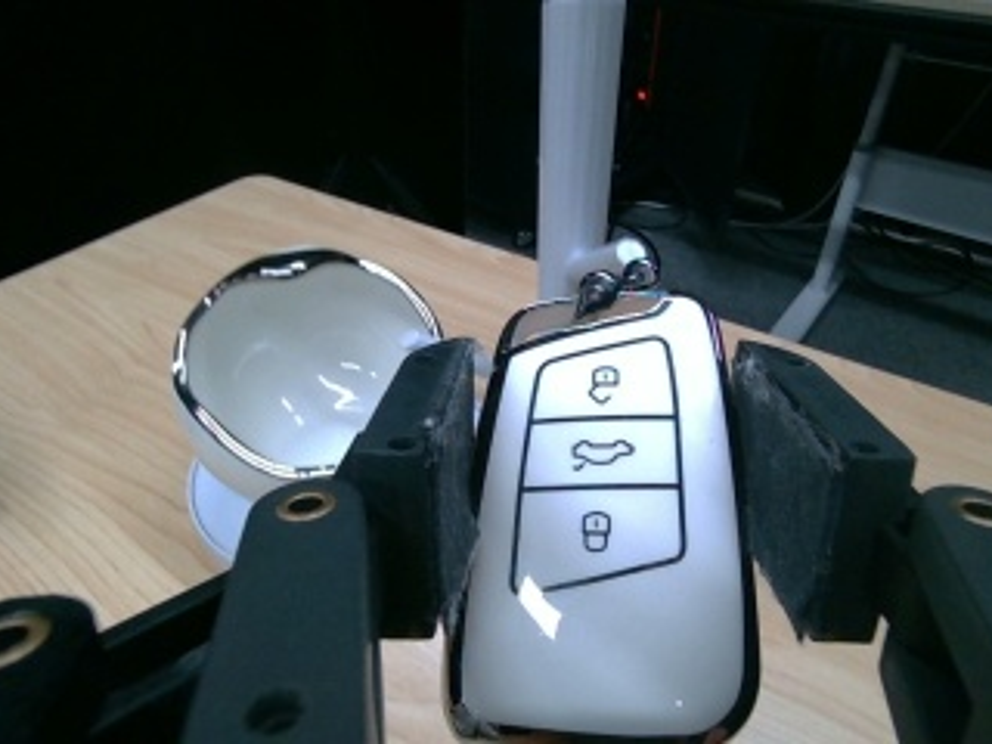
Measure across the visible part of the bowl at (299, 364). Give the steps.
Real span ≈ 16.0 cm
Edges: (186, 487), (365, 261)
Span in pixels = √((365 − 186)² + (487 − 261)²) = 288 px
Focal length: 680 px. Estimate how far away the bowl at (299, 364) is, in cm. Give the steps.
Distance from the camera = focal length × real span ÷ span in pixels = 680 × 16.0 ÷ 288 = 37.8 cm
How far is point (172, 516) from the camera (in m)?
0.367
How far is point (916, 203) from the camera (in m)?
1.450
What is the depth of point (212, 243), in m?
0.602
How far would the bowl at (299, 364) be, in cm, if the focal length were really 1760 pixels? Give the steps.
Distance from the camera = focal length × real span ÷ span in pixels = 1760 × 16.0 ÷ 288 = 97.8 cm
